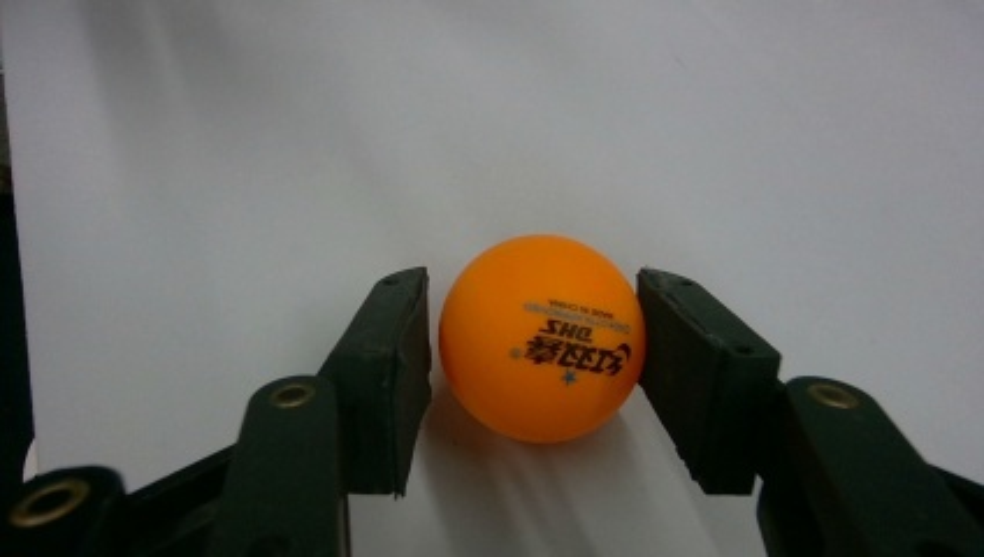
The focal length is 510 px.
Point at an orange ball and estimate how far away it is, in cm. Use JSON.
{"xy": [541, 335], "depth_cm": 6.8}
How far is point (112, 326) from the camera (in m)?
0.117
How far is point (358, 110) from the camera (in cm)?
15.1
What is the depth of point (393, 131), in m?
0.148
